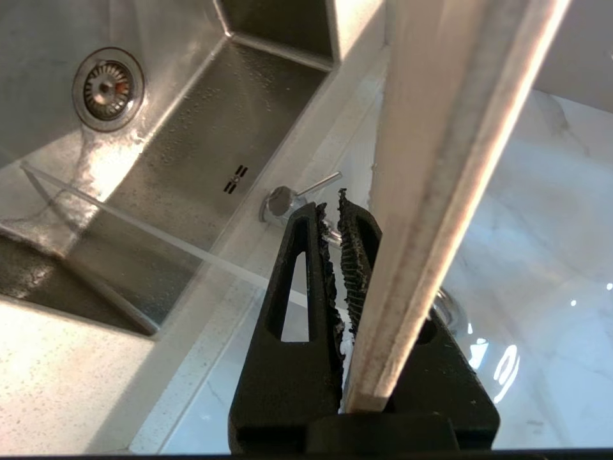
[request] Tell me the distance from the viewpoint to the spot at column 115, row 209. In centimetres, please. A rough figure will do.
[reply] 61
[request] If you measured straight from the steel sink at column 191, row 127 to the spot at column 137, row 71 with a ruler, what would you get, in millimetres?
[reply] 113
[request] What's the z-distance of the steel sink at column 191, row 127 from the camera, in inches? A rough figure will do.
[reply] 26
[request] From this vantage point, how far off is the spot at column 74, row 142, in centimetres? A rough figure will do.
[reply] 55
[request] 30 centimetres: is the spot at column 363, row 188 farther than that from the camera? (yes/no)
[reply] yes
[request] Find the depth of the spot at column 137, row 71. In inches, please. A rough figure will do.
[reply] 23
